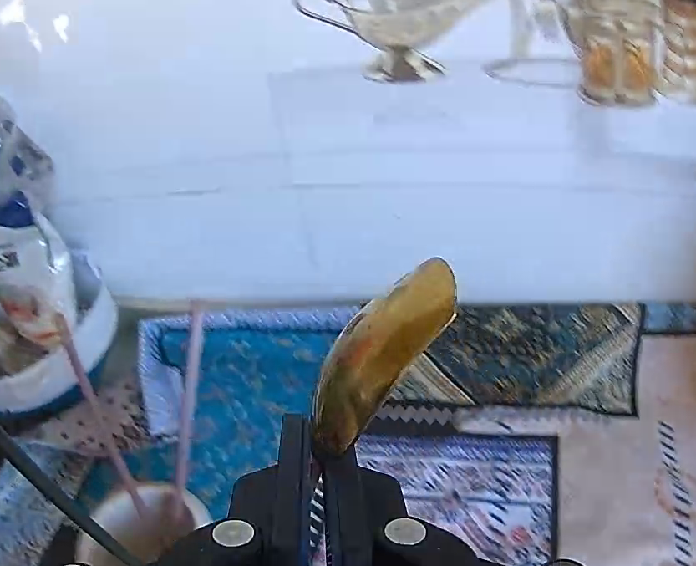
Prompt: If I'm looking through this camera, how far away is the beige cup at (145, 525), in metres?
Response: ~0.293 metres

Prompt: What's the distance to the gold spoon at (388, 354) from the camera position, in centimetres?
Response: ~9.9 centimetres

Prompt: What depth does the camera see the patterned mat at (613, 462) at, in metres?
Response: ~0.351 metres

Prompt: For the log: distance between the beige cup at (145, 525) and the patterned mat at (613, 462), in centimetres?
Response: ~34.8 centimetres

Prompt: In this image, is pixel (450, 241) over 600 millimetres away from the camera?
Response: no

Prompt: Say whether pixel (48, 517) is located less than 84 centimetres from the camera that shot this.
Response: yes

